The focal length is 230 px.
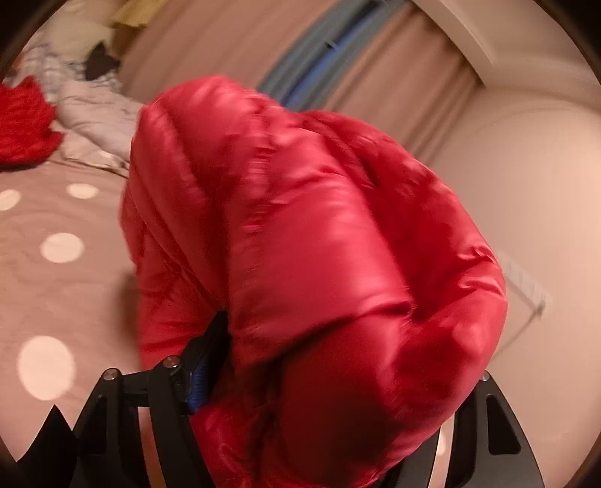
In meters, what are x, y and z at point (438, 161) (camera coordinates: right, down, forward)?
(0.991, -0.686, 1.332)

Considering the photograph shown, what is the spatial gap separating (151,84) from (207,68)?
35.1 centimetres

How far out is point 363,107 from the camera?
3.742 ft

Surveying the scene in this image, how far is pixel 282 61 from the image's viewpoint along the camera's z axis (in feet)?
3.091

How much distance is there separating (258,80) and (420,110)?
1062 mm

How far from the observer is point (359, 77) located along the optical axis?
1.034 meters

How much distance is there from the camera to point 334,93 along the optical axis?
1072 millimetres

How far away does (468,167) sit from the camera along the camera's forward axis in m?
1.097

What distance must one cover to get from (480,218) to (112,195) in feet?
4.824

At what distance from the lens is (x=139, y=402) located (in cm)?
6.1

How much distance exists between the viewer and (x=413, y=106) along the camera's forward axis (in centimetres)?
115.9

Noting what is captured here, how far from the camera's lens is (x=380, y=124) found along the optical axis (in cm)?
121.1

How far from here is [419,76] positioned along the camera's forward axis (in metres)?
1.035

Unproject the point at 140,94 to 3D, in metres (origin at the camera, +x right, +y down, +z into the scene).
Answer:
(-0.940, -0.970, 0.864)

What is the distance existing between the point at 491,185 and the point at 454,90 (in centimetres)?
86.2

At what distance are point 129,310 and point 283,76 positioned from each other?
1.323m

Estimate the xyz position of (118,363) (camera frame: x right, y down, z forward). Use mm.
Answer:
(-166, 97, 149)

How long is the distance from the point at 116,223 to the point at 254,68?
3.945 feet
